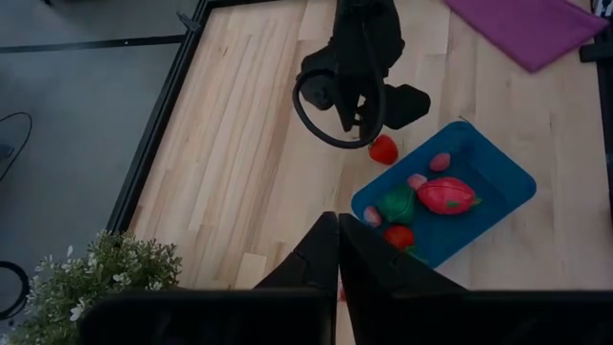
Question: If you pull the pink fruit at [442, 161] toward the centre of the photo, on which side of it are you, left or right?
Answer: left

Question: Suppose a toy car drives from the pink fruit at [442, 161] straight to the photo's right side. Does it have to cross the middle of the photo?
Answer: no

